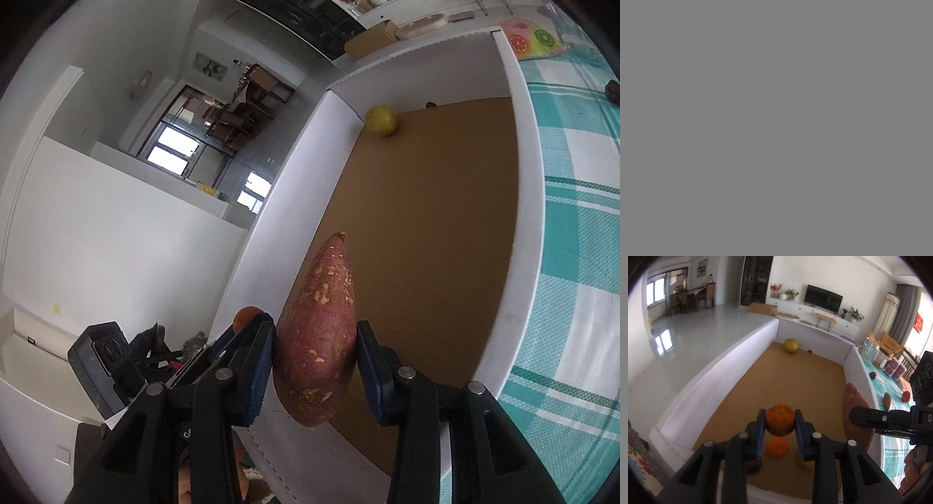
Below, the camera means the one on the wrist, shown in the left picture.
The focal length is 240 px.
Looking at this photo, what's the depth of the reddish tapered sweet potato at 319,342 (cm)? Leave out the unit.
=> 9.5
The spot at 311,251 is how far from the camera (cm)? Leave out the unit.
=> 34.6
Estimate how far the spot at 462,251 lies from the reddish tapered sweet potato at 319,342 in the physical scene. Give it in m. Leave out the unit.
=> 0.163
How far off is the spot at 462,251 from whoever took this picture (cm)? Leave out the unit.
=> 18.3
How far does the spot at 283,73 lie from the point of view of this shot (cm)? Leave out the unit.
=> 304.5
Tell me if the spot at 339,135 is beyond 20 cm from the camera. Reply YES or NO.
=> YES
